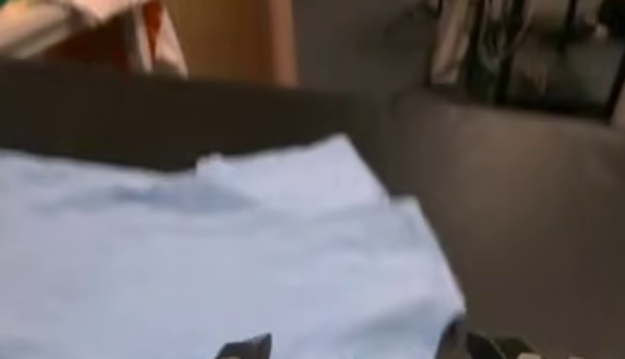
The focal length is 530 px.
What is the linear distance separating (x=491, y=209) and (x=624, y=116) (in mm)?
1287

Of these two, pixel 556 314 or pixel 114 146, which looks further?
pixel 114 146

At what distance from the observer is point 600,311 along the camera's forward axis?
0.420 metres

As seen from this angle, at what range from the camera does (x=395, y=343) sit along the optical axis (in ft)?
1.274

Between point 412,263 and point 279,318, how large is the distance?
0.129 meters

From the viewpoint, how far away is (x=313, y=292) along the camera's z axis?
0.439 metres

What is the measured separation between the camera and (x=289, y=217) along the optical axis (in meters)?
0.529

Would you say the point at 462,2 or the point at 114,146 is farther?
the point at 462,2

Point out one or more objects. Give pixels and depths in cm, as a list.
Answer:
- shirt (153, 239): 50.8 cm

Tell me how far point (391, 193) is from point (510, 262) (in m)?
0.154

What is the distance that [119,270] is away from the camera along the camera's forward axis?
473 millimetres

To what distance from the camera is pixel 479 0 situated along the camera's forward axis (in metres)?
2.215

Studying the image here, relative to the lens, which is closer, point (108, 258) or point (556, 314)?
point (556, 314)

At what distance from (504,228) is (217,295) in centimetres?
29.2

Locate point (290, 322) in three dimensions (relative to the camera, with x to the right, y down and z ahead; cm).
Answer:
(-1.7, 11.2, 40.7)

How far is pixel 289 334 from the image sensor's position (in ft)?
1.298

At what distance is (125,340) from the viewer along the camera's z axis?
397 millimetres

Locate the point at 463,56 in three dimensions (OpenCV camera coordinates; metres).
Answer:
(0.694, -0.557, 2.417)
